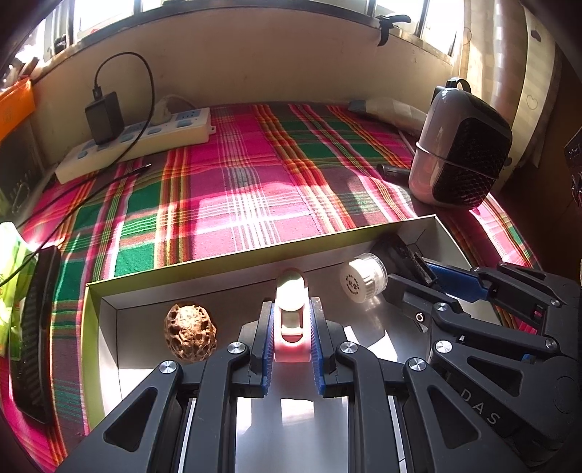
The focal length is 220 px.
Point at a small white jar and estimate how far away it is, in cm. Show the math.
Position in the image: (359, 278)
Edge pixels: (353, 259), (374, 296)
Size in the image = sqrt((374 - 353)**2 + (296 - 259)**2) = 43 px
True size ~ 2.5 cm
Distance from the camera = focal length * true size / size in the image = 220 * 2.5 / 43 = 12.8 cm
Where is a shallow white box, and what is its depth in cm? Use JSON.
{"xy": [429, 226], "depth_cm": 15.2}
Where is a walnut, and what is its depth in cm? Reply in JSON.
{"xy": [191, 336], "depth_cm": 9.1}
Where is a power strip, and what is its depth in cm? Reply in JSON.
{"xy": [140, 144], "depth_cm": 21.1}
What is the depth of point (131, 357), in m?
0.10
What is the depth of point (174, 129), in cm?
21.9
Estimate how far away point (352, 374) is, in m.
0.07
